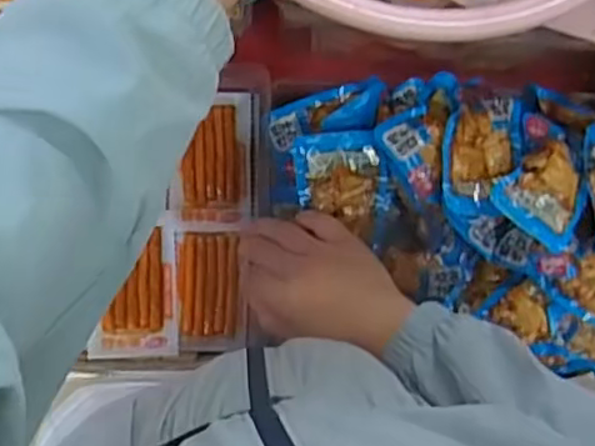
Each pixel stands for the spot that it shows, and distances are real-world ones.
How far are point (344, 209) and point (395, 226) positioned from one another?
0.146 ft

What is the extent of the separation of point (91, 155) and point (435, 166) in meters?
0.32

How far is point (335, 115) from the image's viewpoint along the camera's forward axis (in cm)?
57.0

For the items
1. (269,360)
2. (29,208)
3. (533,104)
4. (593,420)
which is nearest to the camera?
(29,208)

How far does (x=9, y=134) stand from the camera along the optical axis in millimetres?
262

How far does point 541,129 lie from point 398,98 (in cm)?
11.4

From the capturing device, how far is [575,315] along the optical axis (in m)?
0.58

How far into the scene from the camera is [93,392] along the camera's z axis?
552mm

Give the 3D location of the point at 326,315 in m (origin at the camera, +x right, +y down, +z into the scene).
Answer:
(0.021, 0.066, 0.534)

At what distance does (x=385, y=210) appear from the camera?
564 millimetres

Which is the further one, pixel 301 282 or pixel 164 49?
pixel 301 282

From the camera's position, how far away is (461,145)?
0.55m

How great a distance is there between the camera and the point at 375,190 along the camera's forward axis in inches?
21.92

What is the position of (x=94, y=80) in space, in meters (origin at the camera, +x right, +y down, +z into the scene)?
(-0.079, -0.055, 0.275)

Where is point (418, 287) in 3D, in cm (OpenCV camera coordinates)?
(9.3, 4.9, 57.6)

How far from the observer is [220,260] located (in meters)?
0.62

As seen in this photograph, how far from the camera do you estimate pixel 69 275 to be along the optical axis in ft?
1.00

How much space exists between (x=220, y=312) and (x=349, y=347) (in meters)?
0.15

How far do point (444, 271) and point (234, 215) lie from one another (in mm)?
181

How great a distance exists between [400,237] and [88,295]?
30.3cm

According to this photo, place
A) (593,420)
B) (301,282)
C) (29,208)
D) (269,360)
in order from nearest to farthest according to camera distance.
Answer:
(29,208)
(593,420)
(269,360)
(301,282)

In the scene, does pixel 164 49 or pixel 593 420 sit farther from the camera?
pixel 593 420
